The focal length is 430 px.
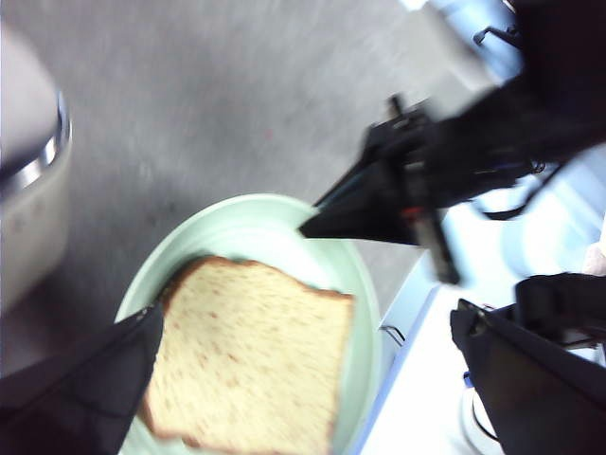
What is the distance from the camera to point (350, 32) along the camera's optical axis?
68.9 cm

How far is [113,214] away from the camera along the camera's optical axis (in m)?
0.41

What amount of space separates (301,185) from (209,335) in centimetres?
30.2

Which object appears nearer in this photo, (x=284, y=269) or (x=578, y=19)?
(x=578, y=19)

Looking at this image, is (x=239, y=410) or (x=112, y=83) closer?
(x=239, y=410)

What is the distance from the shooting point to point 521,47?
19.9 centimetres

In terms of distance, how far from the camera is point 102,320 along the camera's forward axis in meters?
0.37

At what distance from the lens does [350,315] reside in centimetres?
30.0

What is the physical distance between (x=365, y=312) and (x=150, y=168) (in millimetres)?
273

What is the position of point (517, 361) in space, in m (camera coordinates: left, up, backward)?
(-0.048, -0.031, -0.101)

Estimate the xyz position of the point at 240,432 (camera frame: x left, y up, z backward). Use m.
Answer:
(0.039, -0.116, -0.246)

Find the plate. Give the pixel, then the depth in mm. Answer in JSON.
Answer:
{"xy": [238, 213], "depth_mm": 275}

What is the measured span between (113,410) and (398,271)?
46.9cm

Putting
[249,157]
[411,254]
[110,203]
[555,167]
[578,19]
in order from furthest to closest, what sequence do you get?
[411,254] → [249,157] → [110,203] → [555,167] → [578,19]

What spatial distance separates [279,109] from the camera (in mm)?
557

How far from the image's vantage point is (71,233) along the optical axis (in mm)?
383

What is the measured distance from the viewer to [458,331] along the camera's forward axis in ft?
0.43

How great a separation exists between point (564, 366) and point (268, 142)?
46.9cm

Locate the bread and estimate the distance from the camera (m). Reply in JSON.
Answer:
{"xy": [251, 360], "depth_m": 0.258}
